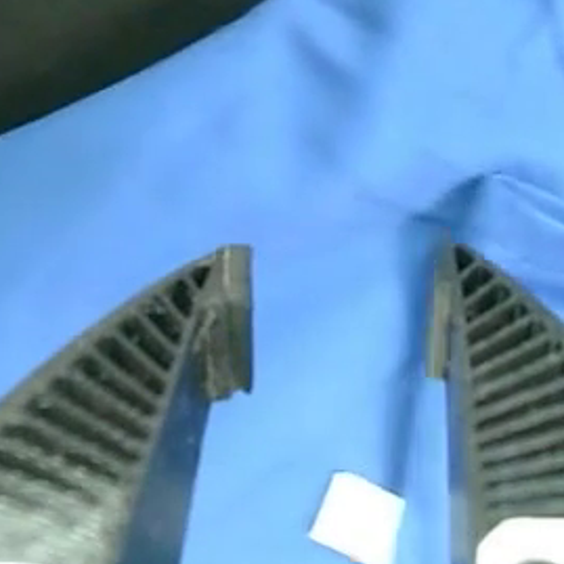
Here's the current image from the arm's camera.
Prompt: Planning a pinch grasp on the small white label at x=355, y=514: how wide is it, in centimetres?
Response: 2.0 centimetres

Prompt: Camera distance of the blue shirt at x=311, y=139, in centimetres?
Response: 24.2 centimetres

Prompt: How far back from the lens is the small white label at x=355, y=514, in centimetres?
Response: 23.0 centimetres

